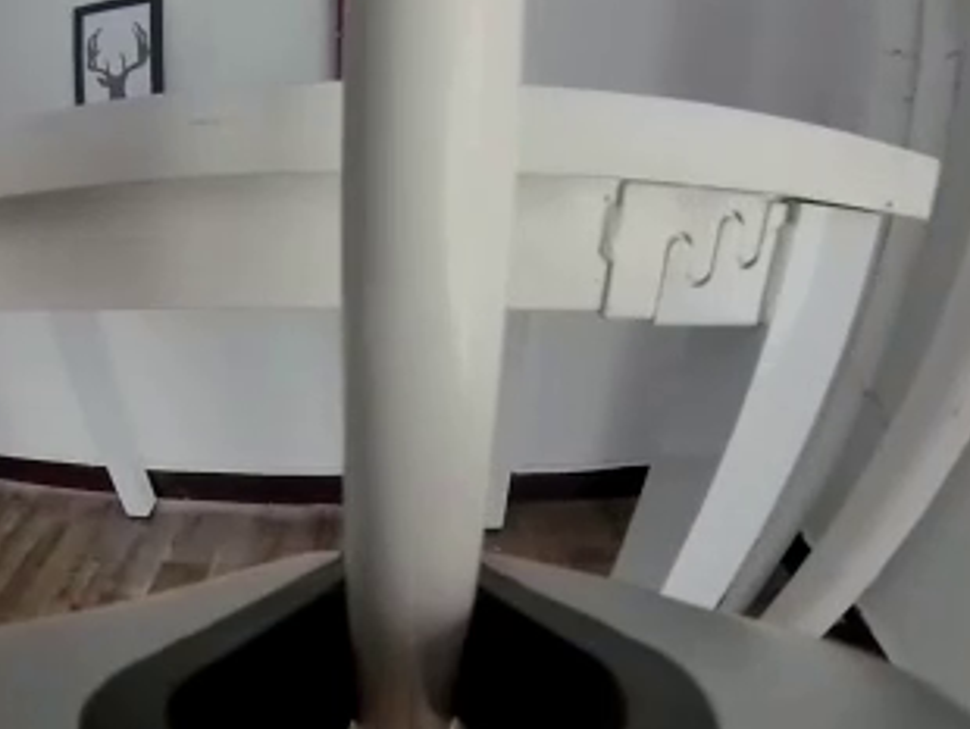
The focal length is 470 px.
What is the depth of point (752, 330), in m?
0.171
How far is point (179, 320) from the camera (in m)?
0.761
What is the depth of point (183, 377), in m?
0.807
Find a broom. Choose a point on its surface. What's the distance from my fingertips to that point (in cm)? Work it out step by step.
Where the fingertips would meet: pixel (389, 550), depth ≈ 10.7 cm
Broom: pixel (427, 104), depth ≈ 5.2 cm
Forward = object depth − fingertip depth = 5.2 − 10.7 = -5.5 cm
Right of the fingertips ≈ 0.8 cm
Down from the fingertips ≈ -7.9 cm
Straight-line distance = √(forward² + right² + down²) = √((-5.5)² + 0.8² + (-7.9)²) = 9.7 cm
